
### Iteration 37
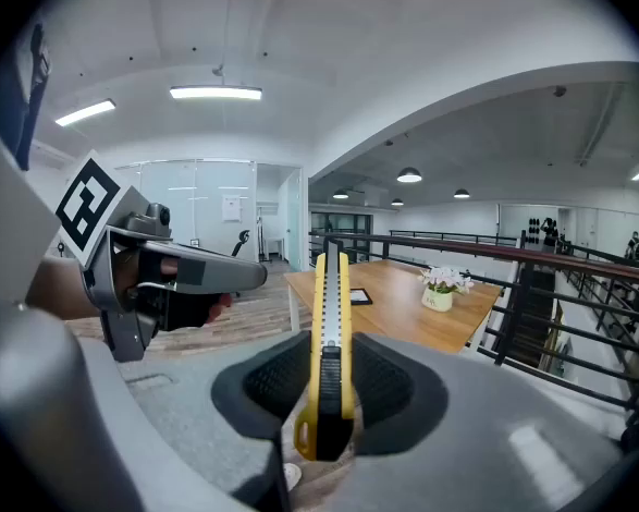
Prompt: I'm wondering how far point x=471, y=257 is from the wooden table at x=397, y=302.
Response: The distance is about 5.86 m.

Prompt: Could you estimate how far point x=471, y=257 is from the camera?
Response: It's roughly 4.19 m from the lens.

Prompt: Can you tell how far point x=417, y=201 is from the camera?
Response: It's 5.53 m away.


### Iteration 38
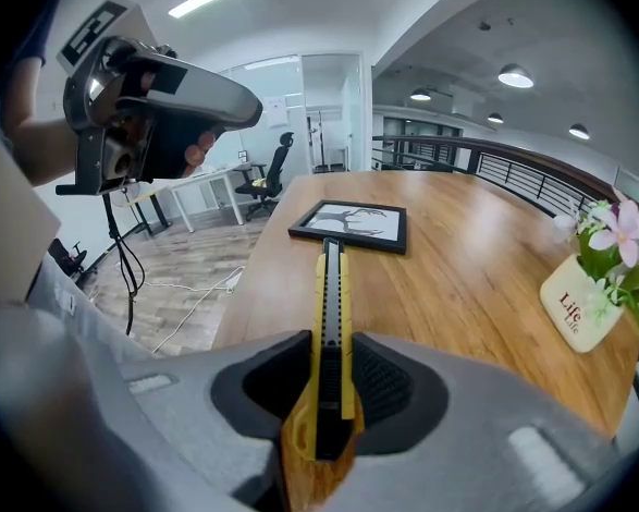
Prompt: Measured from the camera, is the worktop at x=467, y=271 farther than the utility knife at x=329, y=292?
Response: yes

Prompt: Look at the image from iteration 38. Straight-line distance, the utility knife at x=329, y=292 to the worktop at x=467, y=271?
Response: My estimate is 0.21 m.

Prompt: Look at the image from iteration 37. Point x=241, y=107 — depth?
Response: 2.18 m or so.


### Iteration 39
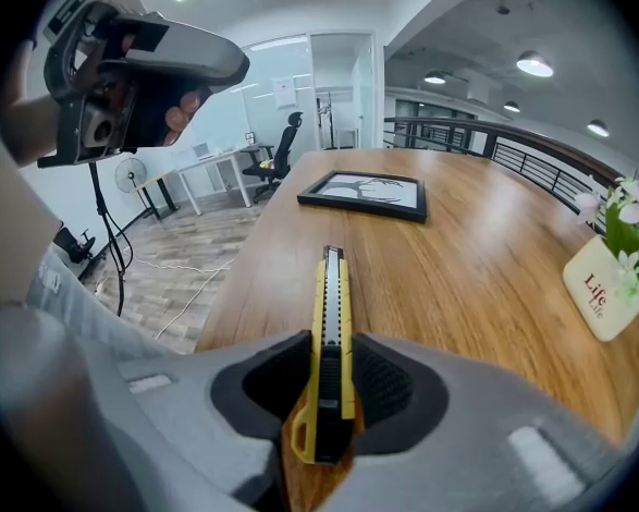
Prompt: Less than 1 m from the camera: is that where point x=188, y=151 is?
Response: no

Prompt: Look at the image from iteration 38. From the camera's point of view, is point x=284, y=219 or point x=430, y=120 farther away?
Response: The more distant is point x=430, y=120.

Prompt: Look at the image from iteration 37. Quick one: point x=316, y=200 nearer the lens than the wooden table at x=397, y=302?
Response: no

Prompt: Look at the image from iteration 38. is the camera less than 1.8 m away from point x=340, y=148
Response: no

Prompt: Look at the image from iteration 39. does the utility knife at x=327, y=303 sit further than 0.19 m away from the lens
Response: no

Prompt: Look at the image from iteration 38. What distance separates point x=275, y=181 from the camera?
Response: Roughly 2.00 m.

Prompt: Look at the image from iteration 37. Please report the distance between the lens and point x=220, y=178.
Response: It's about 2.66 m away.

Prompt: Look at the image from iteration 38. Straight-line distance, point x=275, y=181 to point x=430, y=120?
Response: It's about 5.46 m.

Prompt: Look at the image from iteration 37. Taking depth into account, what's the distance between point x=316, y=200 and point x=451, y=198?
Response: approx 4.76 m

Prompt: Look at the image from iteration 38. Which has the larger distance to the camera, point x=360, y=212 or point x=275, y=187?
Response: The more distant is point x=275, y=187.

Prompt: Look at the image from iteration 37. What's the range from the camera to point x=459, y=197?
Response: 4.20 m or so.

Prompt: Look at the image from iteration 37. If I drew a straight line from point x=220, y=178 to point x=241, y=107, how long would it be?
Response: That's roughly 1.34 m.

